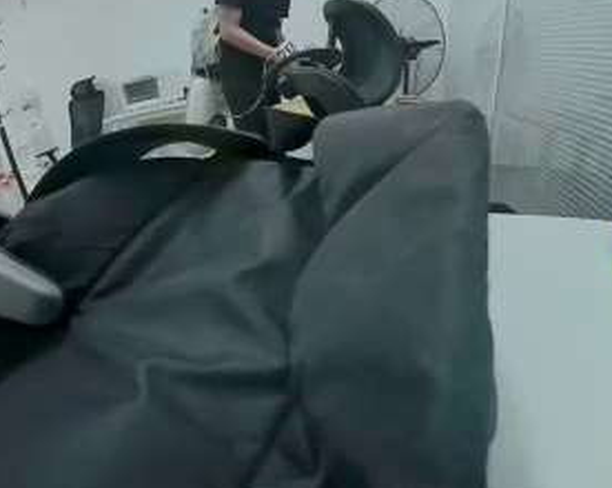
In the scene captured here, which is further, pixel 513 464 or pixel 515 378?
pixel 515 378

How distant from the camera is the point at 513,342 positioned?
0.187 metres

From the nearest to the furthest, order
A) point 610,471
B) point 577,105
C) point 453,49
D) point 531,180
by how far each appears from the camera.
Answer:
point 610,471, point 577,105, point 531,180, point 453,49

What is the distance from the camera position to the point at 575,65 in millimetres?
824

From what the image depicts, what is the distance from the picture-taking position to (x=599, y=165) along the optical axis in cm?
72.8

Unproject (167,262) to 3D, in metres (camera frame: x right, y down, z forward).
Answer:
(-0.075, 0.008, 0.183)

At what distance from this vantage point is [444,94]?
7.828 feet

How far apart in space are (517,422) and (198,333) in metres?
0.170

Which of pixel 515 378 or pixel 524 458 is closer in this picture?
pixel 524 458

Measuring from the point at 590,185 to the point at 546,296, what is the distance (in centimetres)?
85.9

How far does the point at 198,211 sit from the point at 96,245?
6.6cm

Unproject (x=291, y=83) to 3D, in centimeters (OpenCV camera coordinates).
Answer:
(-3.0, -25.9, 54.5)

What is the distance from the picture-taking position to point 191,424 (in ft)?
0.429

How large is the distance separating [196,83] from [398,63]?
5.102ft

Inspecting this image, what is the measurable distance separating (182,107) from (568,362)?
2.910m

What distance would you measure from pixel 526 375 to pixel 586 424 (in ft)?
0.153

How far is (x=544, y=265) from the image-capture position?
10.36 inches

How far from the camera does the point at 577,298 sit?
21.7 cm

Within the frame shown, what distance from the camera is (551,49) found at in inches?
37.90

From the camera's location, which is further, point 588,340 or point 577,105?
point 577,105

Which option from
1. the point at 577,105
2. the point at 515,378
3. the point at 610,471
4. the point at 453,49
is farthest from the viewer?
the point at 453,49

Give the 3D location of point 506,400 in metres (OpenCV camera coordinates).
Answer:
(0.110, 0.085, 0.149)

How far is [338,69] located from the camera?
0.603 meters
